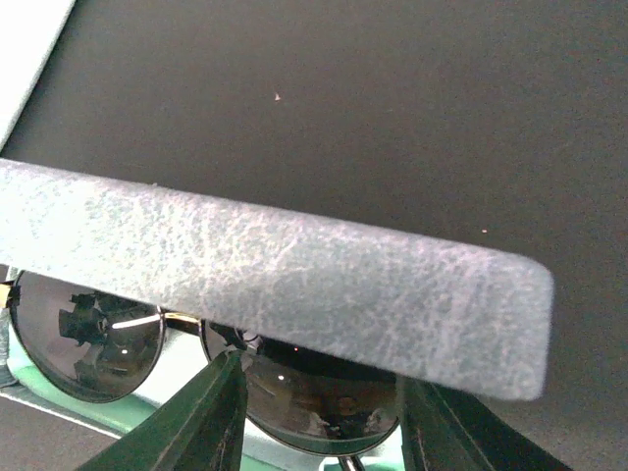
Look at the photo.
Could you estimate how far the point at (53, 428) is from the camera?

15.3 cm

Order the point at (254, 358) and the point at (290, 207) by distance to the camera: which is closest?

the point at (254, 358)

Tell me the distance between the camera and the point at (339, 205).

13.2 cm

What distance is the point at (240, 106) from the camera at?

14.5 cm

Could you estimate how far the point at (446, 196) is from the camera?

12.3 cm

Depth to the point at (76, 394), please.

13.0 cm

